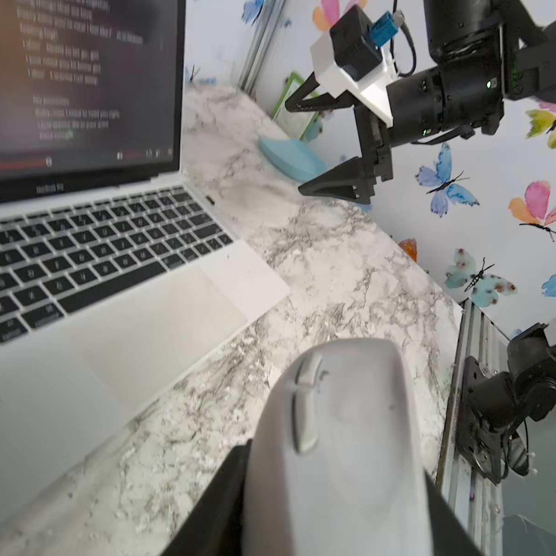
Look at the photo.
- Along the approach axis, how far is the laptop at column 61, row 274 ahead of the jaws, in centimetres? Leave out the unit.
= 17.5
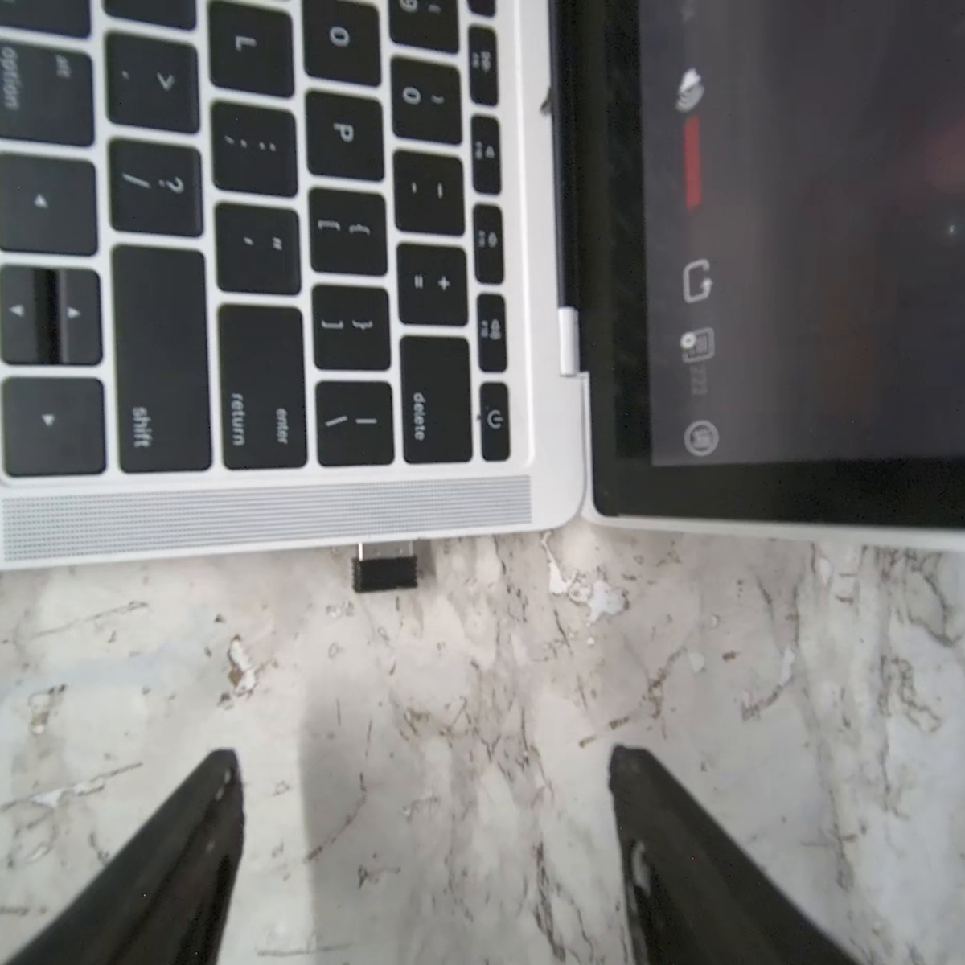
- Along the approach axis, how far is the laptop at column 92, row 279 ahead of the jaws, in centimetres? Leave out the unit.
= 4.3
